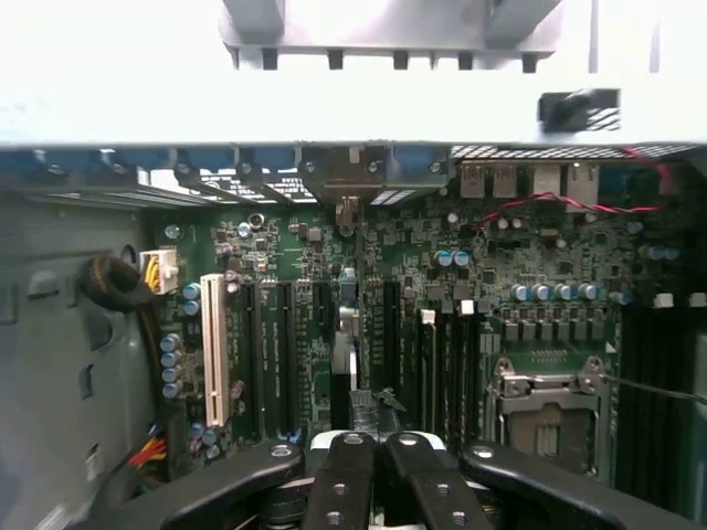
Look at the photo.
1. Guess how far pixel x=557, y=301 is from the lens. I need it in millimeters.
Close to 257 millimeters.
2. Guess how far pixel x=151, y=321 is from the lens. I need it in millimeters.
Close to 246 millimeters.
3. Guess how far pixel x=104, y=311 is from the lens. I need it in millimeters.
Close to 209 millimeters.
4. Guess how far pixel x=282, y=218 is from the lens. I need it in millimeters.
Close to 251 millimeters.
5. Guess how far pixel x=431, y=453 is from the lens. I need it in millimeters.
Close to 102 millimeters.
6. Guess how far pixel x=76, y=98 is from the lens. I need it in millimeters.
Close to 98 millimeters.
